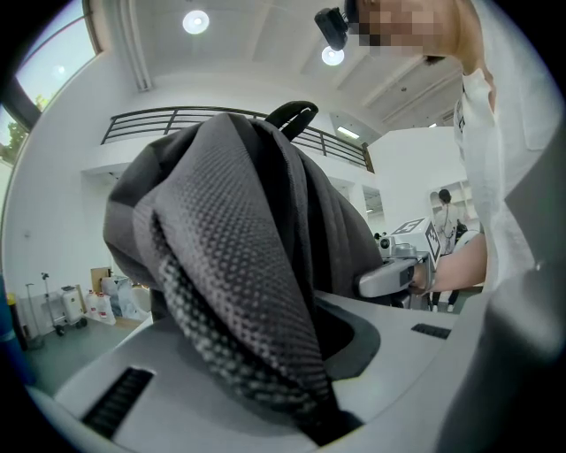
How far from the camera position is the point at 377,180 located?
9.701 feet

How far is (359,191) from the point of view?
273.3 cm

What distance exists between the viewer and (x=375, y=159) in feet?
9.546

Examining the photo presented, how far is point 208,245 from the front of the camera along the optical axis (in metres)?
0.139
